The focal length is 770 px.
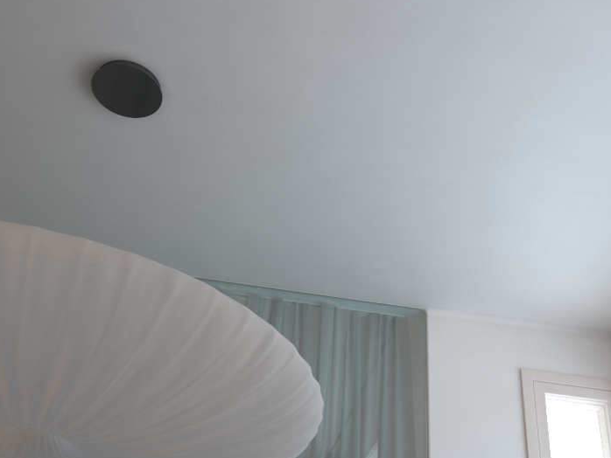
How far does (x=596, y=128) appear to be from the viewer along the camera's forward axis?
273cm

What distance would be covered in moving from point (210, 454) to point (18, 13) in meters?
1.54

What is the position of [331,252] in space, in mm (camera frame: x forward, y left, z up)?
(3413, -114, -103)

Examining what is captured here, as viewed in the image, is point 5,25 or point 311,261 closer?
point 5,25

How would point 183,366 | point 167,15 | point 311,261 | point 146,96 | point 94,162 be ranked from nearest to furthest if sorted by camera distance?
point 183,366 → point 167,15 → point 146,96 → point 94,162 → point 311,261

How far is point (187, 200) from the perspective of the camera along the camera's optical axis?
3.20m

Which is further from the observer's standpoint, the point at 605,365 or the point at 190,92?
the point at 605,365

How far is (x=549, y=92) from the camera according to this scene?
8.57 ft

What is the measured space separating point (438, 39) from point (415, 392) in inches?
65.0

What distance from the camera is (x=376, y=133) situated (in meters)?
2.82

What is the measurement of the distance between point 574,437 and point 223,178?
29613 millimetres

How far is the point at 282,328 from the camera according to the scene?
356 centimetres

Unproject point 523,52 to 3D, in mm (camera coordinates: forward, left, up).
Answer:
(2495, -685, 549)

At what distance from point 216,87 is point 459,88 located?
0.82m

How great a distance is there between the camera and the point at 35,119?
2888 mm

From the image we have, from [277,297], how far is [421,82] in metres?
1.41

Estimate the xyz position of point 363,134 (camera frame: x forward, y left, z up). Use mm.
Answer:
(2827, -209, 337)

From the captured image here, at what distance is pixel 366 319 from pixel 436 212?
2.45 ft

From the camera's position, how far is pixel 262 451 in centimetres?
192

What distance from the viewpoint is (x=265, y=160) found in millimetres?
2973

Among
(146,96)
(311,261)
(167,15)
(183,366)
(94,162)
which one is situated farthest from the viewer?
(311,261)

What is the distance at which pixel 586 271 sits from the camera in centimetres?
339

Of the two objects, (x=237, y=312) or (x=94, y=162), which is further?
(x=94, y=162)
